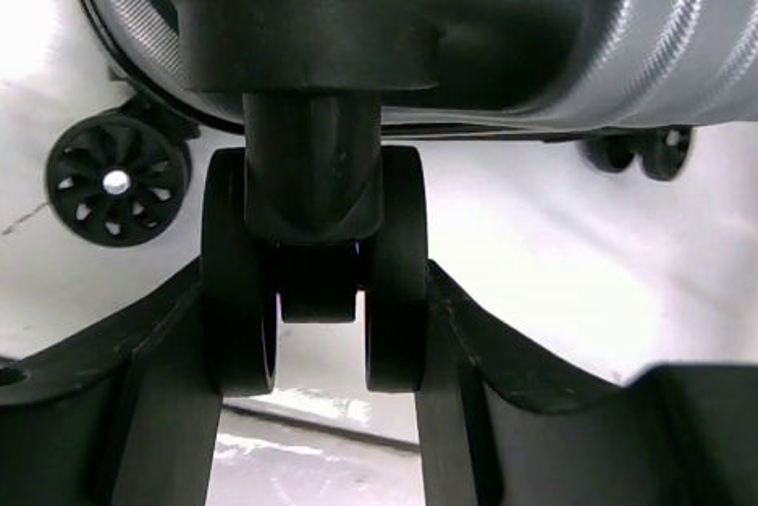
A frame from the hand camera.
| camera depth of the black twin caster wheel seen at [314, 267] (mm) | 122 |
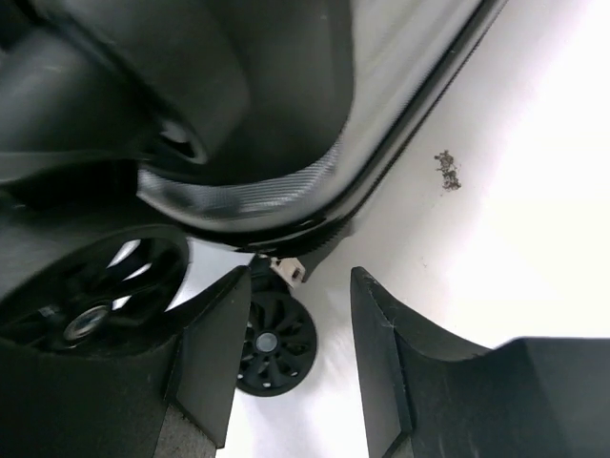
| camera depth of the small black wheel seen at [274, 346] (mm) | 210 |
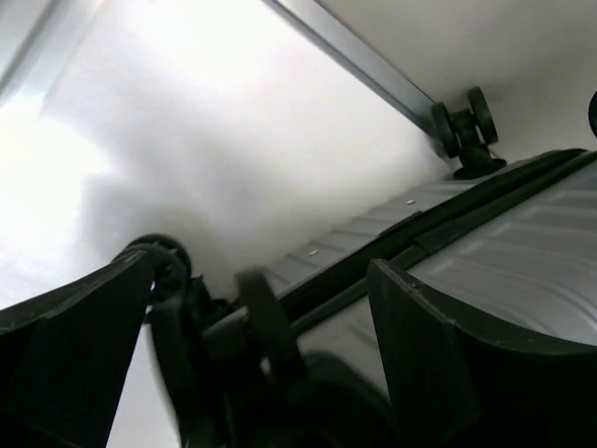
| camera depth of the black wheel seen at [265, 323] (mm) | 147 |
